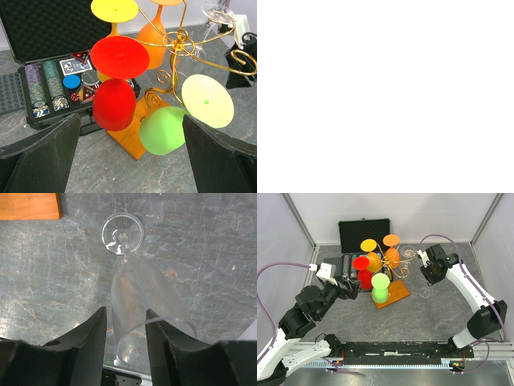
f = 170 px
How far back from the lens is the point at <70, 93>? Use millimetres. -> ~516 millimeters
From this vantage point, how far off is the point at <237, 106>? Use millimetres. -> ~644 millimeters
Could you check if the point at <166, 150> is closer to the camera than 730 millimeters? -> yes
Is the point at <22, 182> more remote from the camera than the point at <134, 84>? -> no
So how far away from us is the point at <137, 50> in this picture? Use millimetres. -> ~231 millimeters
